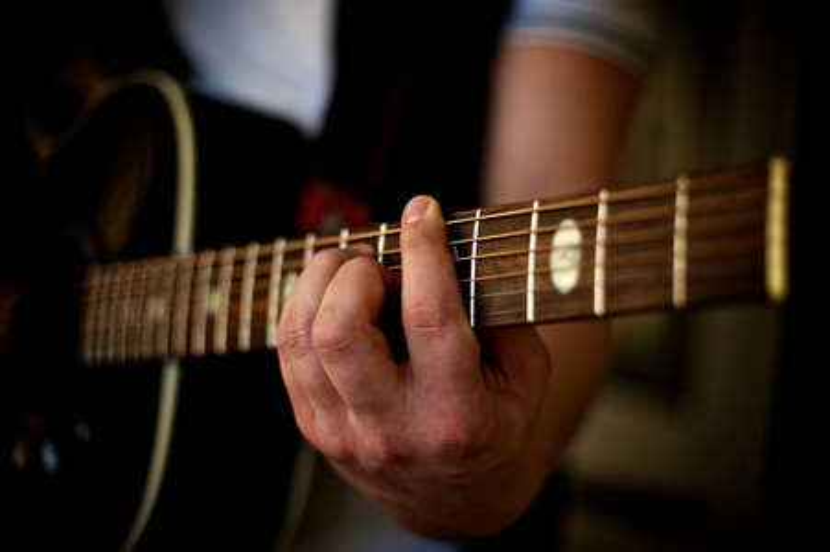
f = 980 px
Between the guitar neck and the surface at 133,328, the greater distance from the camera belongs to the surface at 133,328.
Along the camera's viewing axis, the surface at 589,280 is 40.2 cm out.
The surface at 519,315 lies at roughly 42.6 cm from the camera.
The segment joining the guitar neck at 490,269 and the surface at 133,328 has a length of 28.2 cm.
Between the surface at 589,280 and the surface at 685,256, the distance is 4.2 cm.
The distance from the camera to the surface at 685,256 is 37.6 cm.
